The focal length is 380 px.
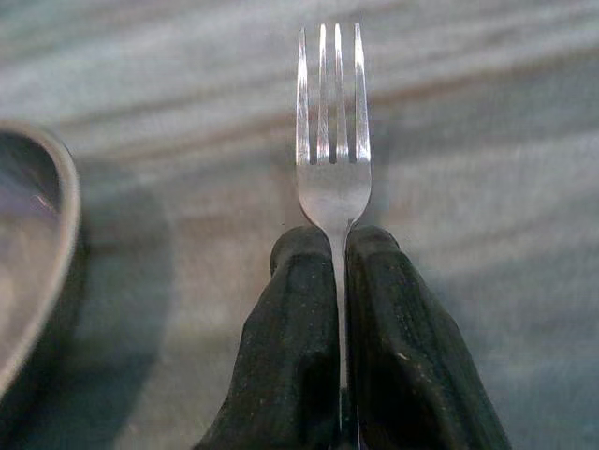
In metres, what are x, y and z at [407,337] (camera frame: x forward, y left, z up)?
(0.061, -0.017, -0.019)

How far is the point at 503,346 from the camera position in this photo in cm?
8.3

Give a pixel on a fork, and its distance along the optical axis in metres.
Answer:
(333,169), 0.126 metres

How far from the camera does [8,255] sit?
0.119 metres

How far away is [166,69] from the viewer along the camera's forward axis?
7.16 inches

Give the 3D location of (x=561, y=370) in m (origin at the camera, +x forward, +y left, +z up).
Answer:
(0.078, -0.055, -0.032)

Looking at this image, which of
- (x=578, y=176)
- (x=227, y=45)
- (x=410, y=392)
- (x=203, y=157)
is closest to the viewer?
(x=410, y=392)

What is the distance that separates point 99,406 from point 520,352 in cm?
9.8

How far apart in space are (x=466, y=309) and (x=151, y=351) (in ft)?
0.259

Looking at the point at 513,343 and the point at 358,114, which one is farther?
the point at 358,114

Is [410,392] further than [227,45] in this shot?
No

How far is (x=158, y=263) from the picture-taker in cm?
11.2

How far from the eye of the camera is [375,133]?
0.128 meters

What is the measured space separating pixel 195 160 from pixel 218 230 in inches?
1.36

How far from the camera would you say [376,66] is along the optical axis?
15.2 cm

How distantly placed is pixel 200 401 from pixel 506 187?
0.325 feet

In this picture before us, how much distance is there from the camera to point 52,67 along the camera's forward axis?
0.205 m

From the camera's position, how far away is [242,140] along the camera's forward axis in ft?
0.455
